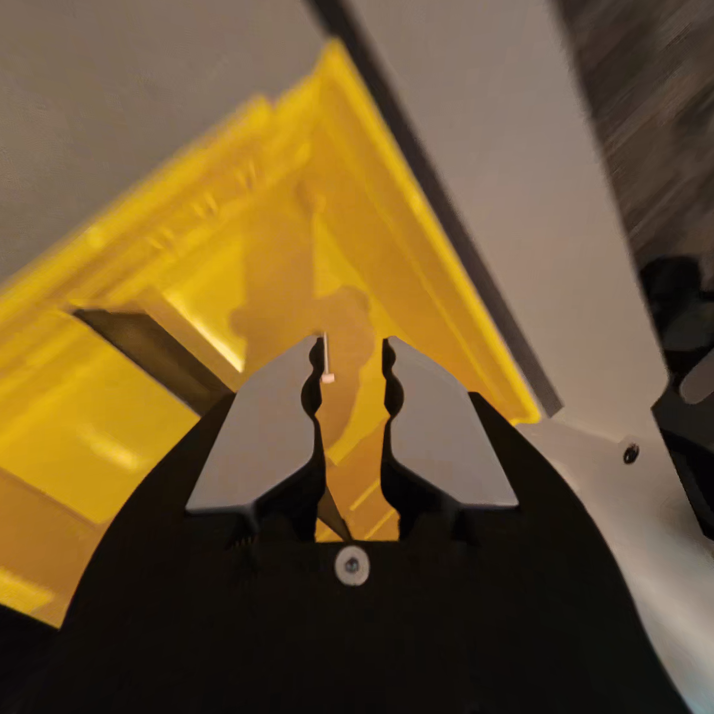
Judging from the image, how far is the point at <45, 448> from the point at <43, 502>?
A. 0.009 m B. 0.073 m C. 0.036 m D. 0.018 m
C.
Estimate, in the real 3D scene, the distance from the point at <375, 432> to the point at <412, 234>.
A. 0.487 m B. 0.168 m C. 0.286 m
B.
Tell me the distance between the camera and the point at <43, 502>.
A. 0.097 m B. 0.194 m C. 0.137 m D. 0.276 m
B.
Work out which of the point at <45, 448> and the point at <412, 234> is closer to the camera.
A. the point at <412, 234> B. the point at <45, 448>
A.
